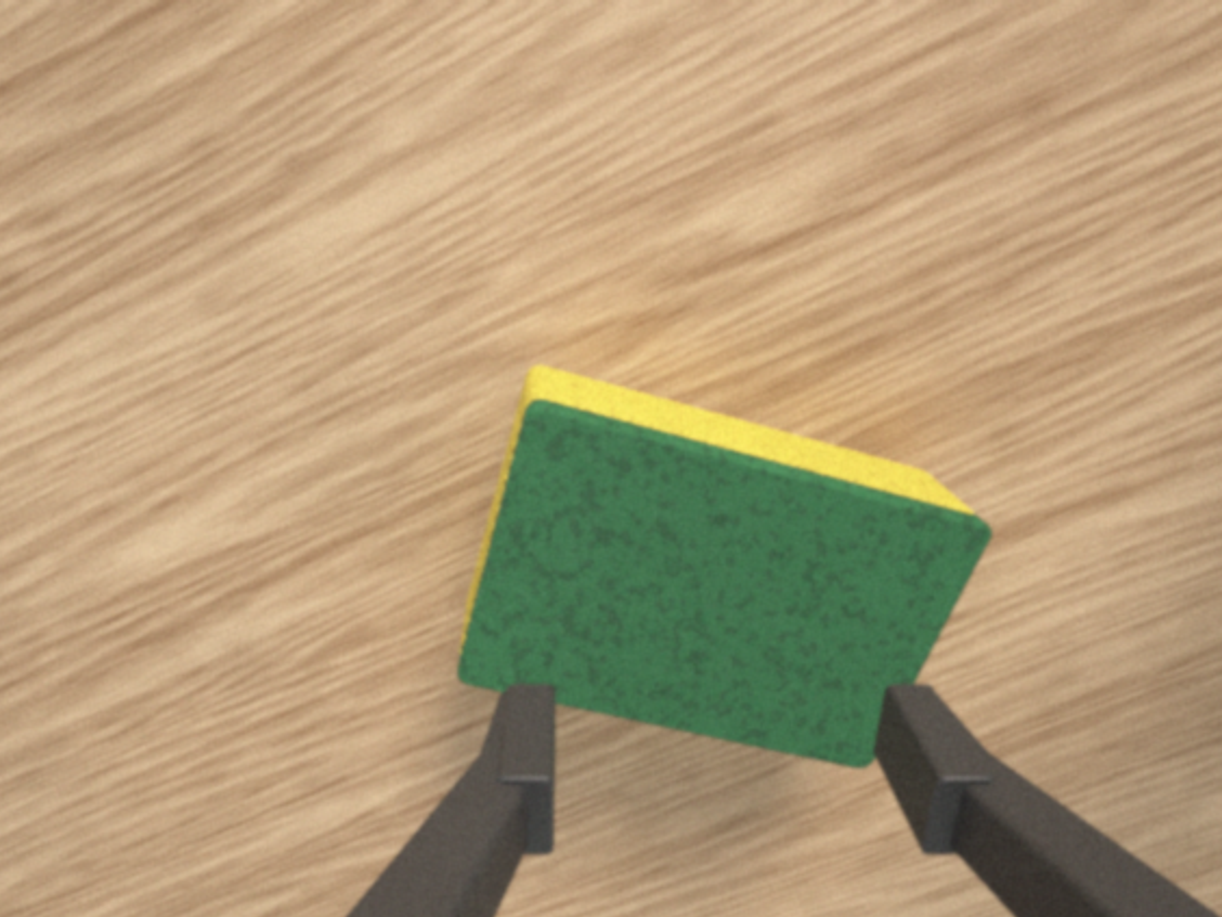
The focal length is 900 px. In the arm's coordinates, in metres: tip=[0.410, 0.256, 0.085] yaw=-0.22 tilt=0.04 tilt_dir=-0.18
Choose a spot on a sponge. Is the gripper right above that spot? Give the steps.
Sponge: pixel (709, 571)
Going straight down, the gripper lands at: (686, 625)
Error right in the image: about 0.003 m
Error up in the image: about 0.012 m
Image right, in the arm's axes = (cos(yaw), sin(yaw)) = (cos(-0.22), sin(-0.22)) = (0.976, -0.218)
Image up, in the arm's axes = (-sin(yaw), cos(yaw)) = (0.218, 0.976)
Move = error right * image right + error up * image up = 0.003 * (0.976, -0.218) + 0.012 * (0.218, 0.976) = (0.006, 0.011) m
Goal = tip + move = (0.410, 0.256) + (0.006, 0.011) = (0.416, 0.267) m
Distance to move = sqrt(0.006^2 + 0.011^2) = 0.013 m
Lined up (within 0.02 m)? 0.013 < 0.02, so yes
